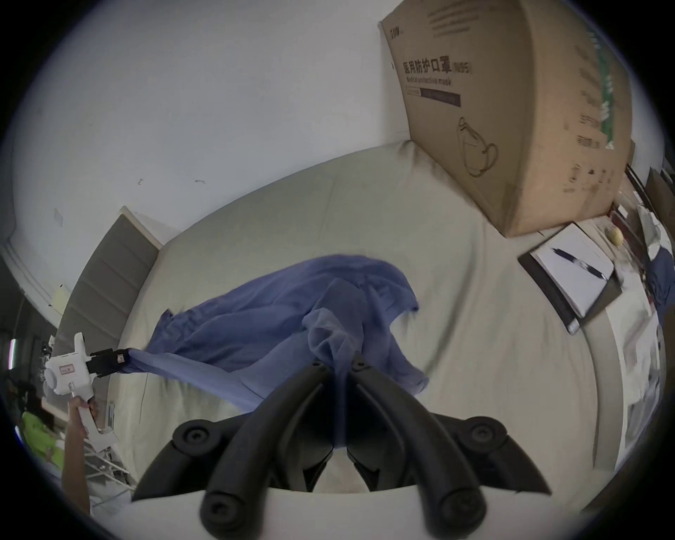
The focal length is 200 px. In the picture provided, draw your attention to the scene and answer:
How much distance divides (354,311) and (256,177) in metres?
0.780

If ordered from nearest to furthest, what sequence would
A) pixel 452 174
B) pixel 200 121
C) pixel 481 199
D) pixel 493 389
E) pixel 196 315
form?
pixel 493 389 < pixel 481 199 < pixel 196 315 < pixel 452 174 < pixel 200 121

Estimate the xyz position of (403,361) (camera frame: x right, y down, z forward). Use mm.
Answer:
(81, 112, 223)

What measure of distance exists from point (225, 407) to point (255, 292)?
0.220 m

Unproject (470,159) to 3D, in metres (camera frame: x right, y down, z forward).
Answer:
(0.287, -0.239, 0.326)

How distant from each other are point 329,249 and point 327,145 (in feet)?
1.742

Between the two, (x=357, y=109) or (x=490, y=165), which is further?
(x=357, y=109)

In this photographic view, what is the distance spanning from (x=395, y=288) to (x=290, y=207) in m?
0.420

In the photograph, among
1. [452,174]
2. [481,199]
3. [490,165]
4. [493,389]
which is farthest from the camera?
[452,174]

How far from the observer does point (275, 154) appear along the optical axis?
696 millimetres

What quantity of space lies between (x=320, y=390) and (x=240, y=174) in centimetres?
91.4

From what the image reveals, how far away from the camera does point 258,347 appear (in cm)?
29.2

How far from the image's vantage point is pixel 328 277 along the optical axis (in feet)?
0.993

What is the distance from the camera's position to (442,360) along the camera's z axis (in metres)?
0.216

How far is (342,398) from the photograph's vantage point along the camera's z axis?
0.275ft

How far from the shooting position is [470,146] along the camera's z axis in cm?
30.4

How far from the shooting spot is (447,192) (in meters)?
0.400

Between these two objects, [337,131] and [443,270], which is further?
[337,131]

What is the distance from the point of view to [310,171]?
69.1 centimetres

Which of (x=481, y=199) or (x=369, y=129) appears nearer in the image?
(x=481, y=199)

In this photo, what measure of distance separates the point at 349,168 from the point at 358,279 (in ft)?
1.541

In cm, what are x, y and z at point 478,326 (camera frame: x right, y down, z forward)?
(19.2, 7.7, 22.2)

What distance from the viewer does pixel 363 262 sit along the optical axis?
1.020ft
